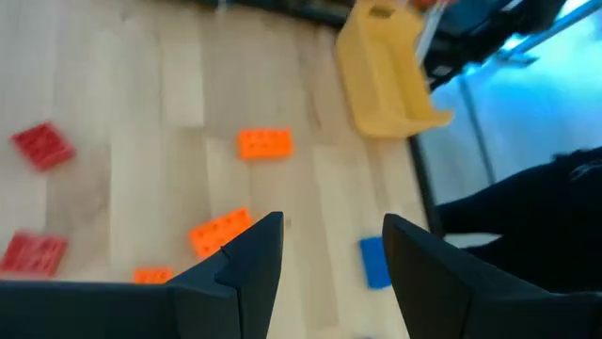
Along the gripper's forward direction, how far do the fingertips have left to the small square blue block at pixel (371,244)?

Approximately 9.8 inches.

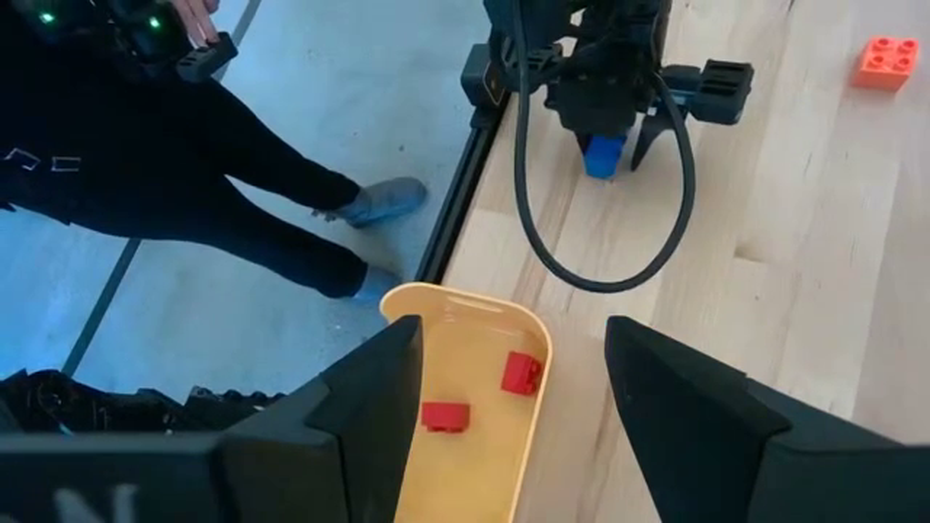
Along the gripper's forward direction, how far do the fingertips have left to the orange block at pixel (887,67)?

Approximately 11.8 inches.

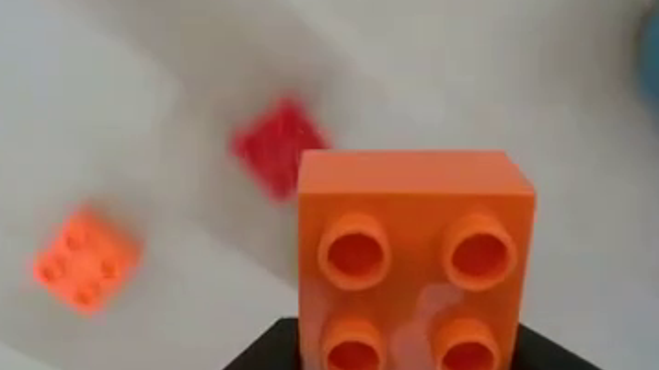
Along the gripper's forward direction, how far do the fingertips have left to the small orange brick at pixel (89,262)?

Approximately 4.9 inches.

